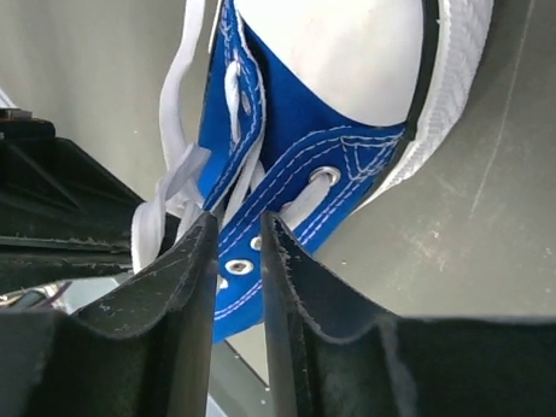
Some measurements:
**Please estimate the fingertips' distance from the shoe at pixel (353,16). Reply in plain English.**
The distance separating the shoe from the fingertips is 70 mm.

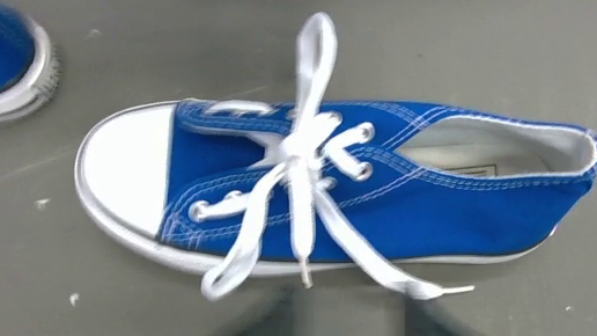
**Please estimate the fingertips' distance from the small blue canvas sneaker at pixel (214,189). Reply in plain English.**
The distance separating the small blue canvas sneaker at pixel (214,189) from the fingertips is 107 mm.

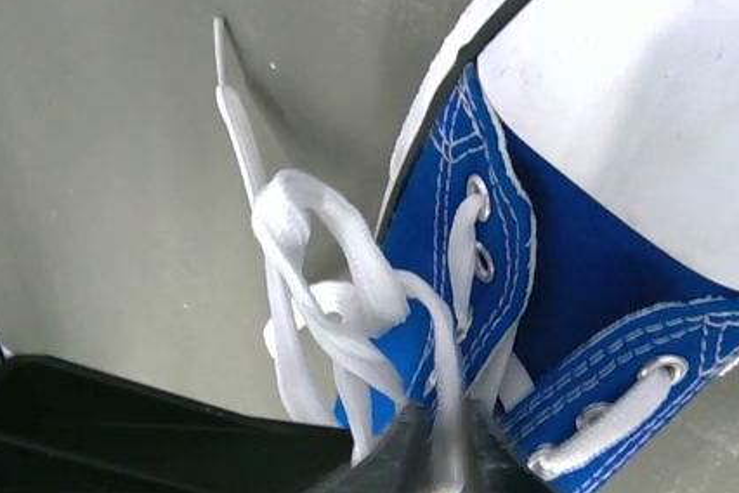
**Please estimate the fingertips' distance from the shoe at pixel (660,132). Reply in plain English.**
The distance separating the shoe at pixel (660,132) from the fingertips is 73 mm.

